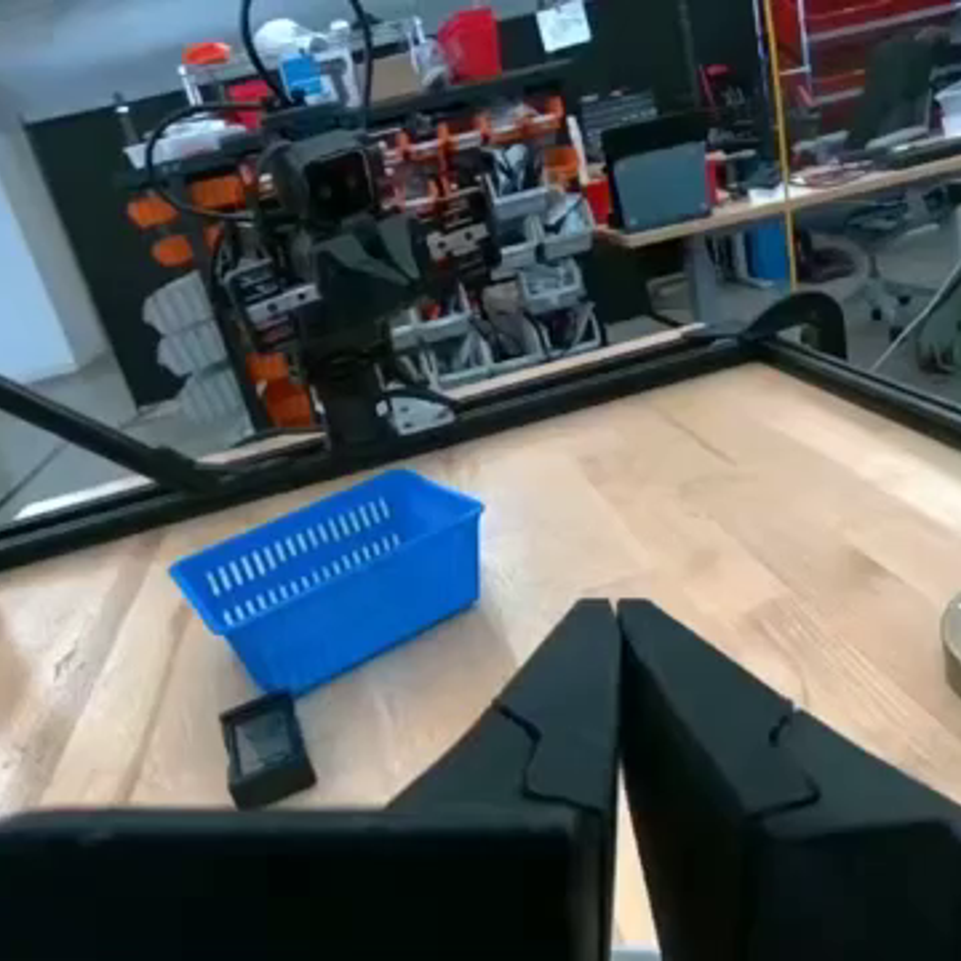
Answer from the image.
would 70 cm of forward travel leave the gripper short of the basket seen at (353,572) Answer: Nope
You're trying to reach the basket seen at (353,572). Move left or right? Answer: Left
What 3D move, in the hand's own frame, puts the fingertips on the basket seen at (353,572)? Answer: 9.7 cm left / 13.6 cm down / 29.0 cm forward
